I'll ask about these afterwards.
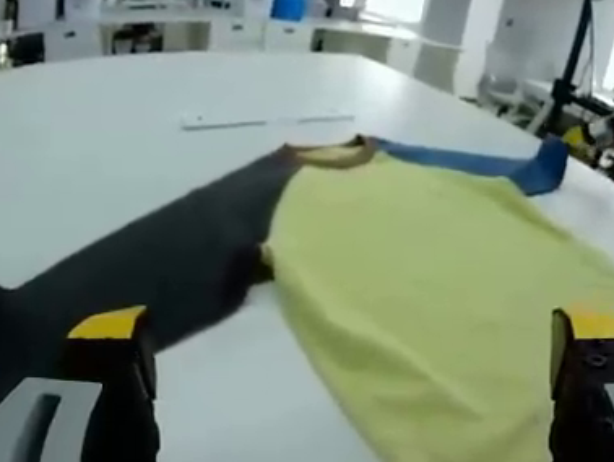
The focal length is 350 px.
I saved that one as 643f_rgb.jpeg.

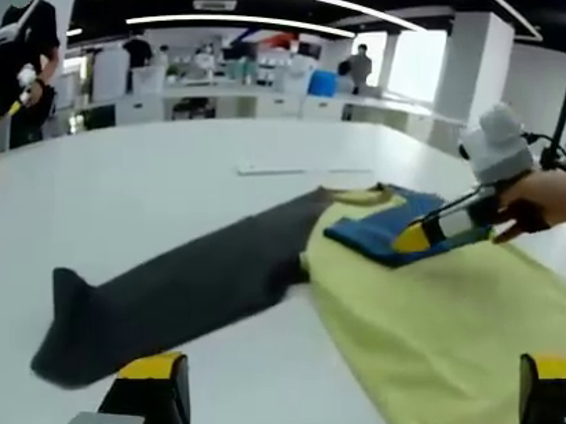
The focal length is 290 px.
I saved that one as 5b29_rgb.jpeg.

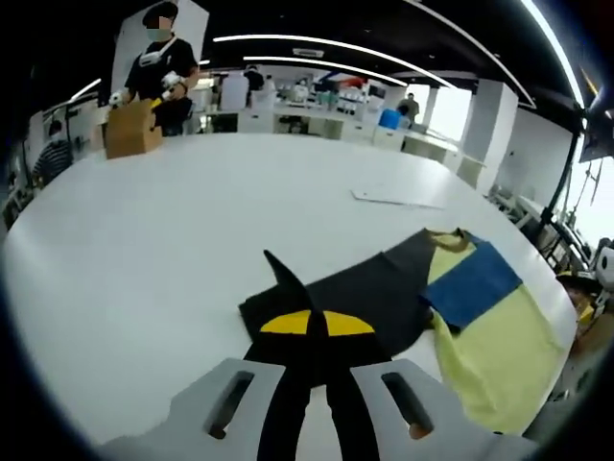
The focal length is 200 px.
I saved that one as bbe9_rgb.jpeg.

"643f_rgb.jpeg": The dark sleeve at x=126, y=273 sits 238 mm from the camera.
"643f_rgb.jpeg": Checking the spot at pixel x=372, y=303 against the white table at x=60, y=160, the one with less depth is the spot at pixel x=372, y=303.
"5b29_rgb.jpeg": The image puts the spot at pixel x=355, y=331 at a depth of 212 mm.
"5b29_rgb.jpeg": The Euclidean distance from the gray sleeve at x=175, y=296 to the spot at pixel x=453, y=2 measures 5337 mm.
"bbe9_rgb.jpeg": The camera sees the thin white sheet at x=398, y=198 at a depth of 485 mm.
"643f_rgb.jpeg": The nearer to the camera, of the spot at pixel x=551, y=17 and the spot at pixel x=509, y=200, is the spot at pixel x=509, y=200.
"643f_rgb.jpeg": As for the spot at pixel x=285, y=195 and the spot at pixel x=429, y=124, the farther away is the spot at pixel x=429, y=124.
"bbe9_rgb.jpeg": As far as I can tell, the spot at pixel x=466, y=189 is 747 mm from the camera.
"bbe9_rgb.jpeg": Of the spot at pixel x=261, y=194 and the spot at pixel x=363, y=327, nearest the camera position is the spot at pixel x=363, y=327.
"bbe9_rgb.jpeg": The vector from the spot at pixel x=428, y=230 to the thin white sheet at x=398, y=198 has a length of 139 mm.
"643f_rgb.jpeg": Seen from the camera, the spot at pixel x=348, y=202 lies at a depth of 353 mm.
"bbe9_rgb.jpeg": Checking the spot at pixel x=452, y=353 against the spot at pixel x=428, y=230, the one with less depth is the spot at pixel x=452, y=353.
